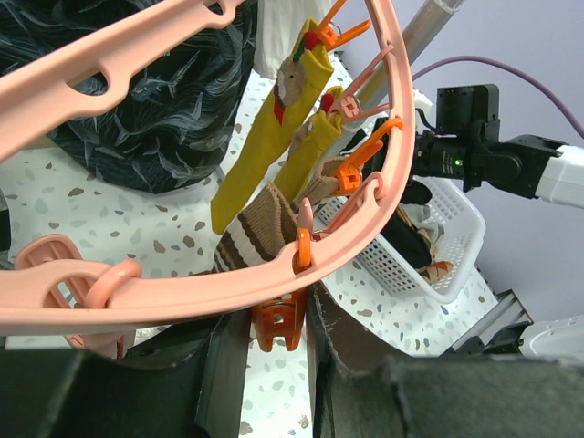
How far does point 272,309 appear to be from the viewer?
12.5 cm

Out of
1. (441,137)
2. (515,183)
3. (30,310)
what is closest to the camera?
(30,310)

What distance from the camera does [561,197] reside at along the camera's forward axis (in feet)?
1.27

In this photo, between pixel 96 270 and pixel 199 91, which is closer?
pixel 96 270

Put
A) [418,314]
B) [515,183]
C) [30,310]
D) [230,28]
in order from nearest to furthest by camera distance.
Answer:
[30,310] → [230,28] → [515,183] → [418,314]

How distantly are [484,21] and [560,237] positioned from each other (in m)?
0.44

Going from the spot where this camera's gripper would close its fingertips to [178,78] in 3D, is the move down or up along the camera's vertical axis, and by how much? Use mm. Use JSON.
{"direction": "up", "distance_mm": 162}

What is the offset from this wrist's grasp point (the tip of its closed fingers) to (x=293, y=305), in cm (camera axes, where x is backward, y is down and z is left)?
(2.5, 0.4, -0.7)

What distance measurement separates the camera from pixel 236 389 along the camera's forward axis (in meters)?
0.10

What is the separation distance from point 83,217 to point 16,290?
408 millimetres

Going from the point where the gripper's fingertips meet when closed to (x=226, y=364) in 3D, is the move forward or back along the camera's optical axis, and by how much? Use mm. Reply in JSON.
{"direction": "back", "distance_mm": 66}

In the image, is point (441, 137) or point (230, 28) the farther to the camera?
point (441, 137)

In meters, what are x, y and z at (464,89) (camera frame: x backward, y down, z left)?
(-0.430, -0.162, -0.202)

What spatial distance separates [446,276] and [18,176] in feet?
2.04

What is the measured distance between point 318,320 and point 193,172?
38.4cm

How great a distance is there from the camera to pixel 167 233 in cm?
47.7

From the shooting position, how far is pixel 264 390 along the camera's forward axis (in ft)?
1.45

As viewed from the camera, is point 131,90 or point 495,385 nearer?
point 495,385

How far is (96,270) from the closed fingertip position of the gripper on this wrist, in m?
0.07

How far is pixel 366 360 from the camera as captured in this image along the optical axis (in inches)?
2.67

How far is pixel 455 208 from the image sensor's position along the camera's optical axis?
70.5 centimetres

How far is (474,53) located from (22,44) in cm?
73.3

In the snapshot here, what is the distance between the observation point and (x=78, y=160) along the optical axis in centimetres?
43.7

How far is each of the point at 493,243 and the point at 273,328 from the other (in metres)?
0.79

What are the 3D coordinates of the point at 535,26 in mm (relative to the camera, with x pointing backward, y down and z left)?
(-616, -344, -415)

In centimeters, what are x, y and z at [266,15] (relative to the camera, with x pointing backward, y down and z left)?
(-33.5, -19.7, 2.9)

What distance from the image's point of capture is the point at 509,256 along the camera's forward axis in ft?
2.52
